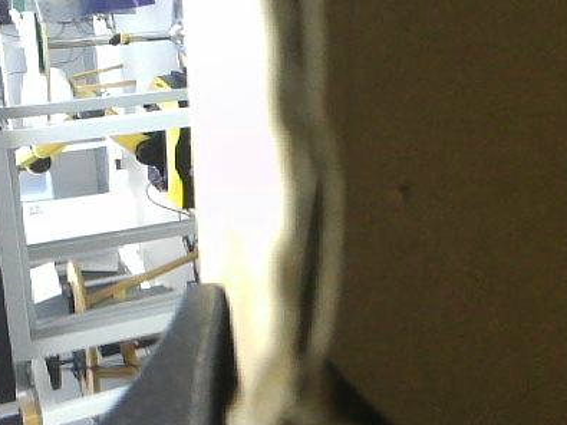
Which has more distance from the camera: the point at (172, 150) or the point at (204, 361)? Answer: point at (172, 150)
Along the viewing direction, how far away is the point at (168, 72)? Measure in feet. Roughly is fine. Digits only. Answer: 15
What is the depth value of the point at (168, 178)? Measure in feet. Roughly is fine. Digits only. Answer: 13
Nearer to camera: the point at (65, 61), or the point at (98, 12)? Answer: point at (98, 12)
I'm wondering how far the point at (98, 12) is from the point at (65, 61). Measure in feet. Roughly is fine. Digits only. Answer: 11
